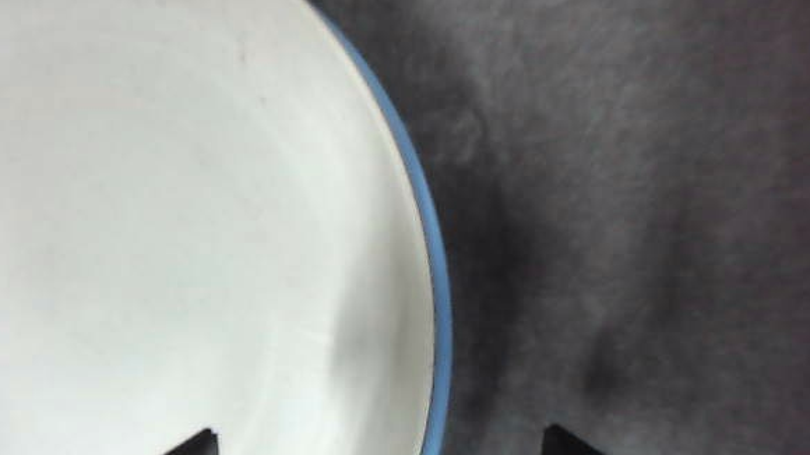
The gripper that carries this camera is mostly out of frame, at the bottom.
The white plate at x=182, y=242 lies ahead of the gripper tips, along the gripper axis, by 0.063 m.
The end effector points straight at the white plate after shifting 0.055 m left and 0.024 m up.
